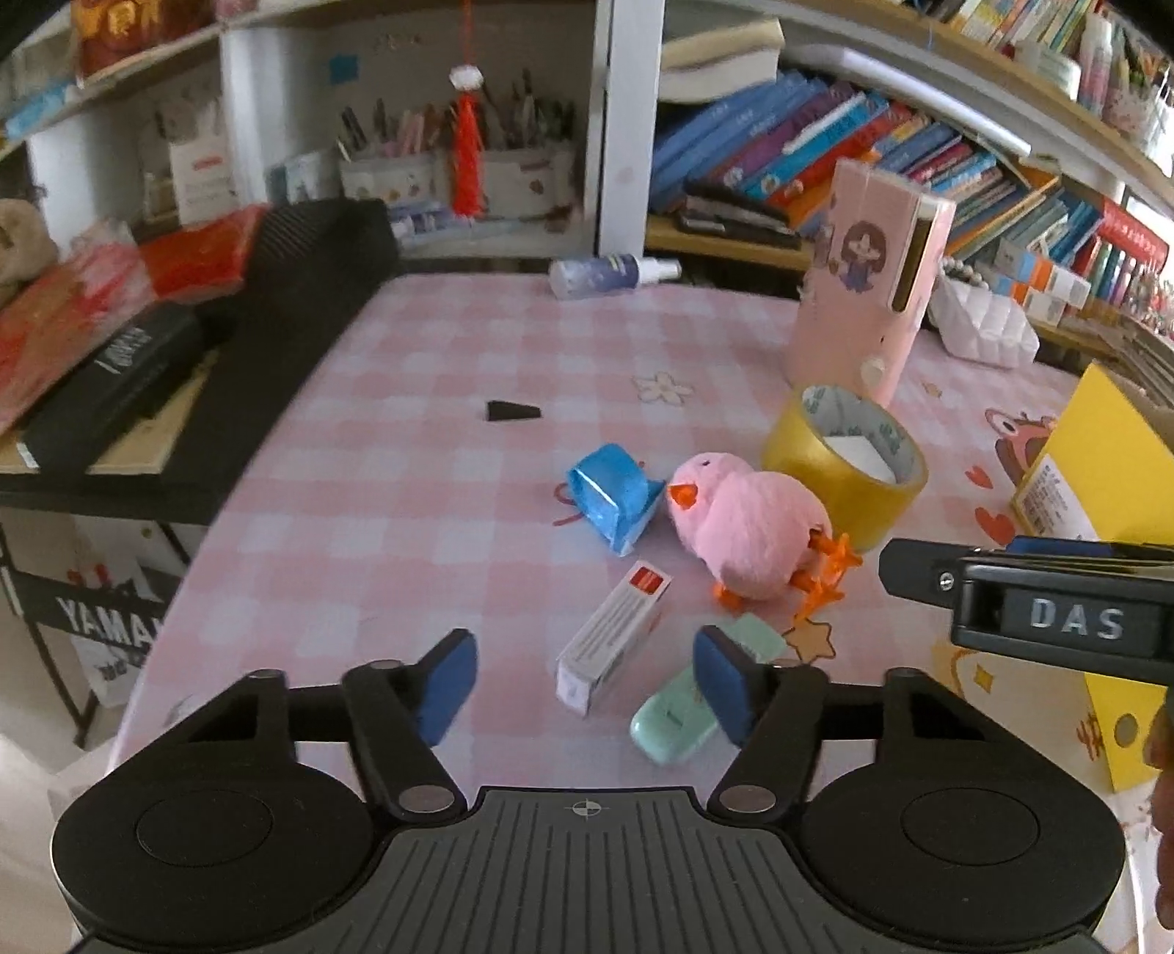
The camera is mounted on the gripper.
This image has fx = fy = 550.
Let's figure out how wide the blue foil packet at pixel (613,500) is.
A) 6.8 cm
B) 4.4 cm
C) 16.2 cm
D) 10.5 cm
B) 4.4 cm
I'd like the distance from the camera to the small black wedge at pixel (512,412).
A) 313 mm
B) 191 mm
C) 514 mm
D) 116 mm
A) 313 mm
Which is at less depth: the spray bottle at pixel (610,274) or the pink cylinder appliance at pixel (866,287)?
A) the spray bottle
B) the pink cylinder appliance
B) the pink cylinder appliance
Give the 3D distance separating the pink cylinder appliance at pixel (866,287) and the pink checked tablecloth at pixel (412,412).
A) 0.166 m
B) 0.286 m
B) 0.286 m
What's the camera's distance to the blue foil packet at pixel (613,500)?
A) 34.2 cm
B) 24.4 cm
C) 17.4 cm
B) 24.4 cm
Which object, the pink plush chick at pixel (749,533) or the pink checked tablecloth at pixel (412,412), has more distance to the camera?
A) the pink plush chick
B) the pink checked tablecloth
B) the pink checked tablecloth
